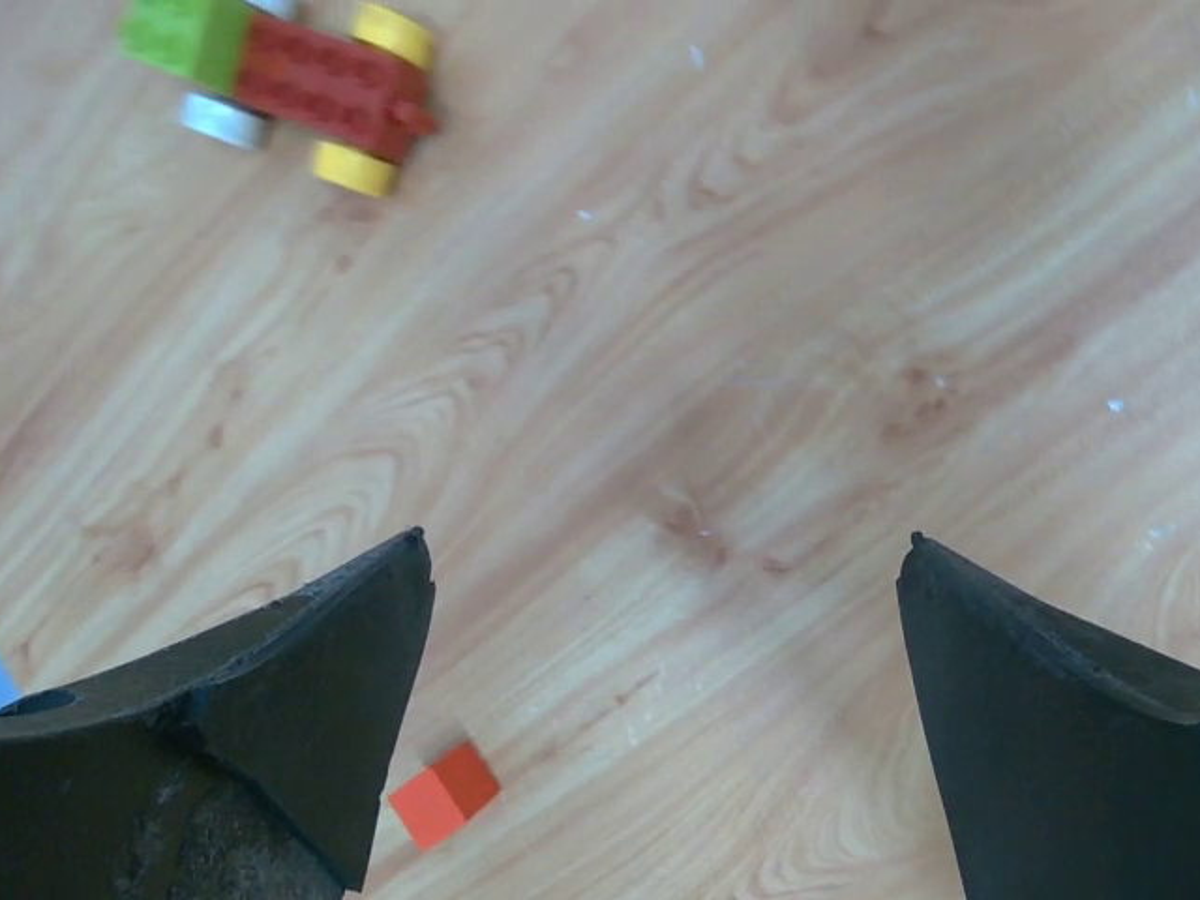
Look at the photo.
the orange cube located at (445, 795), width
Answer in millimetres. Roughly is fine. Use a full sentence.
The physical width of the orange cube located at (445, 795) comes out to 23 mm.
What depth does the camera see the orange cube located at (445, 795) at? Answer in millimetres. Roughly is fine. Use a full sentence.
The orange cube located at (445, 795) appears at a camera distance of 292 mm.
